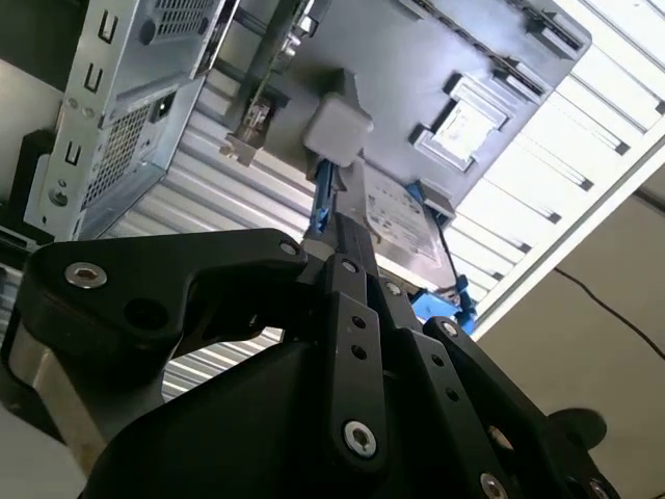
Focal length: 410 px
Query: Let me know whether pixel (537,332) is farther from the camera than 270 cm.
Result: Nope.
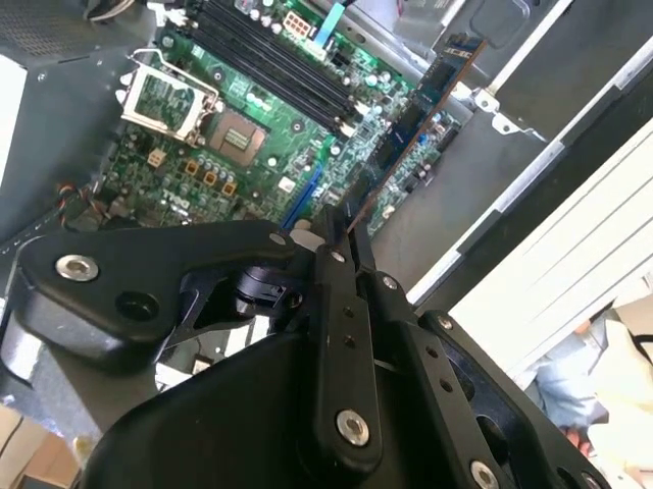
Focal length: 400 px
Query: Let me know whether pixel (224,204) is farther from the camera than 26 cm.
Result: Yep.
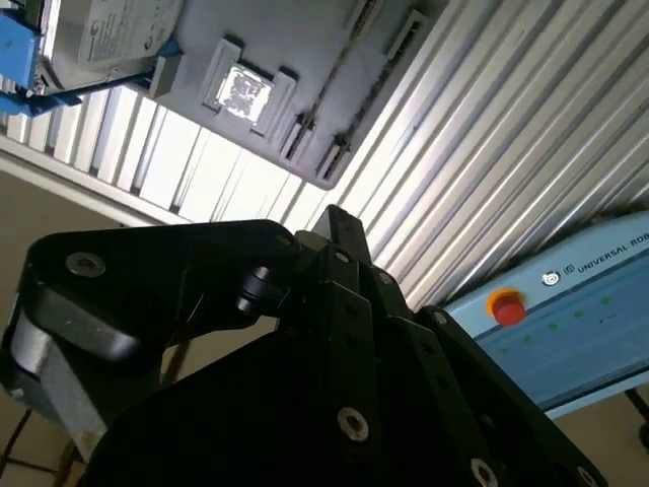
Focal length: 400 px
Query: Let me know whether pixel (257,140) is farther from the camera than 70 cm.
Result: Nope.
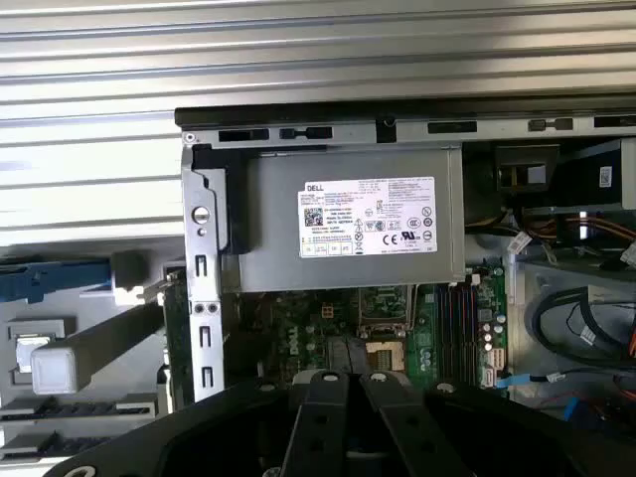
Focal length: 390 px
Query: Let me know whether pixel (410,199) is farther from the camera than 10 cm.
Result: Yep.
